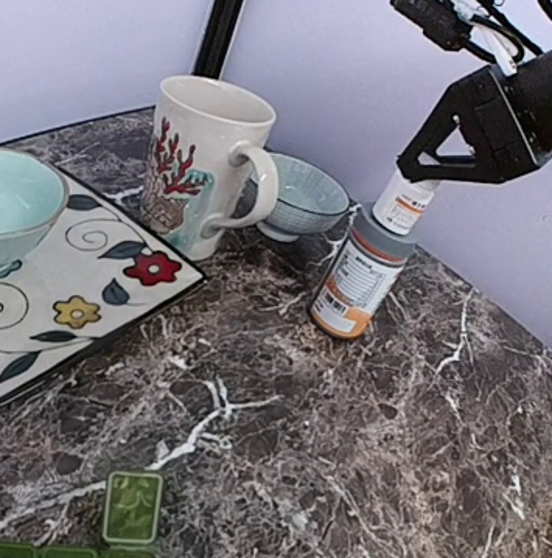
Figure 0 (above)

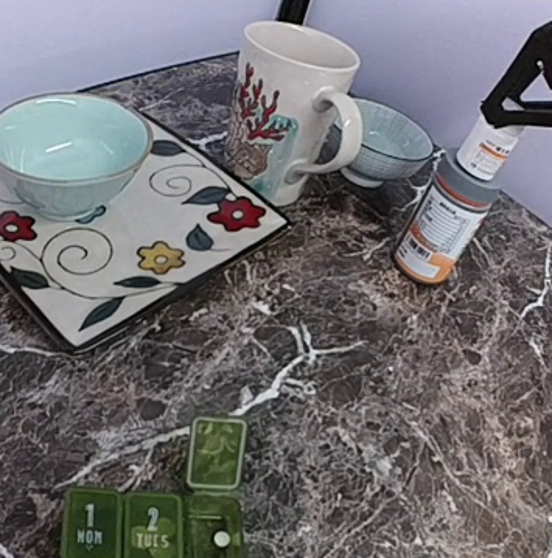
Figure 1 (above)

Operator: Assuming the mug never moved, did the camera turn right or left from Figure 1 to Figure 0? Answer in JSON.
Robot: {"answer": "right"}
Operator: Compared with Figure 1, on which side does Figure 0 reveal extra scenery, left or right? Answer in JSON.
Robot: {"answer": "right"}
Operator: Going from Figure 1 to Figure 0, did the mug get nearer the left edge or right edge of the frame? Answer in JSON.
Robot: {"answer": "left edge"}
